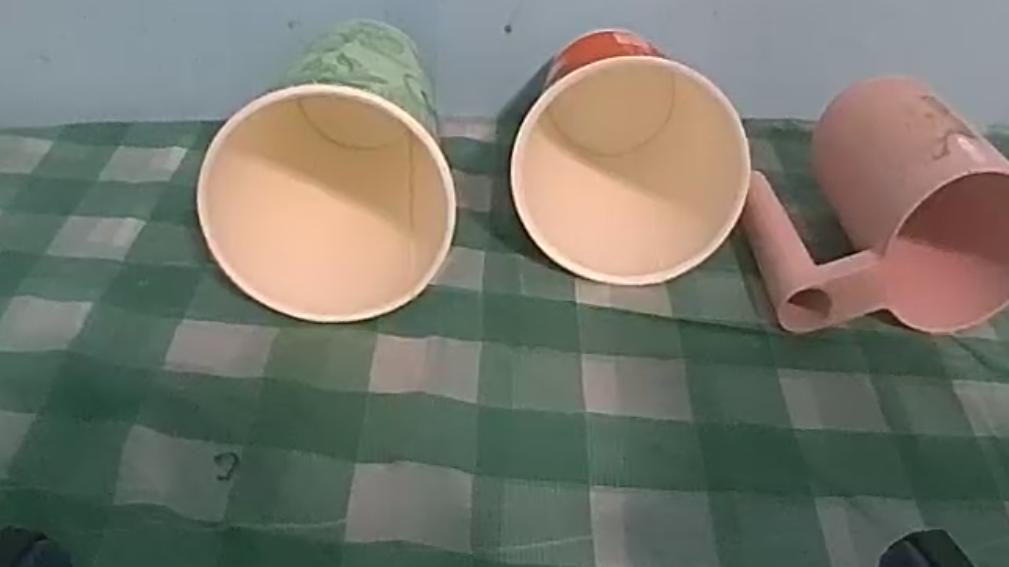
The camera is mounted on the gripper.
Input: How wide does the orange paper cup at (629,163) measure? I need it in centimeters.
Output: About 8.9 cm, judging by the image.
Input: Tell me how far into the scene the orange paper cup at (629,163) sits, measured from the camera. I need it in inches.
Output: Somewhere near 15.2 in.
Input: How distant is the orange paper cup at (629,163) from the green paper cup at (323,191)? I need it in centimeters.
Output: Somewhere around 12.4 cm.
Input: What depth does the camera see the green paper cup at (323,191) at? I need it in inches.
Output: About 15.1 in.
